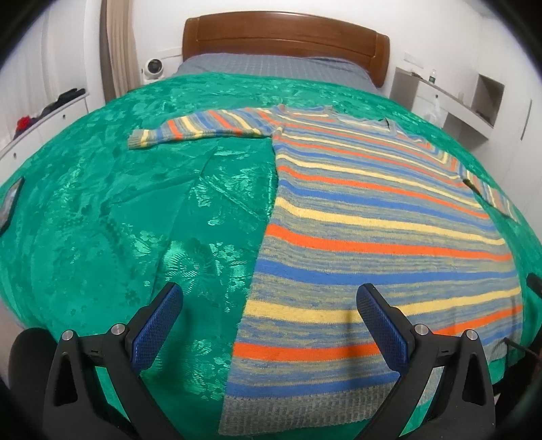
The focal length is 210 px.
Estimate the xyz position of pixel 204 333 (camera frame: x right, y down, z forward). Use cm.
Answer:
(-3.8, 6.5, 10.9)

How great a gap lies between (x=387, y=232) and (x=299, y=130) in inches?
8.28

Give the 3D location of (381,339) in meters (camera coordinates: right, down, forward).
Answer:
(0.050, 0.050, 0.073)

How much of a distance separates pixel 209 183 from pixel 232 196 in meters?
0.030

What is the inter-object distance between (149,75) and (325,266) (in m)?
2.265

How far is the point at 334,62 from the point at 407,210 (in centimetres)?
164.7

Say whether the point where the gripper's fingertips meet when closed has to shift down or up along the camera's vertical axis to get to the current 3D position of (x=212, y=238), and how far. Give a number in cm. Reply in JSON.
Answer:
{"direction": "up", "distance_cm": 2.5}

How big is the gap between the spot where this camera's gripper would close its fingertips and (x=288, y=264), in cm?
1.7

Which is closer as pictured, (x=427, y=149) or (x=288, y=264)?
(x=288, y=264)

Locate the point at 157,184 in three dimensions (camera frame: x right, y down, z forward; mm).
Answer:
(-110, -40, 184)

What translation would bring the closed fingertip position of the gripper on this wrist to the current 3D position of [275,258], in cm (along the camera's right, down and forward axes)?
(0.5, -1.3, 0.5)

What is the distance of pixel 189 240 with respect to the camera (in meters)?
0.145

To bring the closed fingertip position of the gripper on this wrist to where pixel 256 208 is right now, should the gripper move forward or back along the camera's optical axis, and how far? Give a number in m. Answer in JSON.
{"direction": "forward", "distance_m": 0.039}

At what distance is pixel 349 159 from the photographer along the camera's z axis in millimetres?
239

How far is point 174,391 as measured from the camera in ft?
0.286

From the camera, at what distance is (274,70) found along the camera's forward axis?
1.078 meters

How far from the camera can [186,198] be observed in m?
0.172

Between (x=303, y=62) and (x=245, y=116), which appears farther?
(x=303, y=62)

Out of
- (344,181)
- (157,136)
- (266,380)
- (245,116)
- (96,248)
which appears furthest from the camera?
(245,116)

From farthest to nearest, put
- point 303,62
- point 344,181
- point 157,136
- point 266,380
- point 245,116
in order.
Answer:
point 303,62, point 245,116, point 157,136, point 344,181, point 266,380

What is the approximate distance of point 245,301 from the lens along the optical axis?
122mm

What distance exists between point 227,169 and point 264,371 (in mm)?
180

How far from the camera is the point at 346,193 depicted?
18.9 cm

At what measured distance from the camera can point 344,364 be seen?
0.328 feet

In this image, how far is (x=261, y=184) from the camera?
0.622 ft

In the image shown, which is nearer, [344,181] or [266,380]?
[266,380]

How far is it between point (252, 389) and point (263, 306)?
0.052 meters
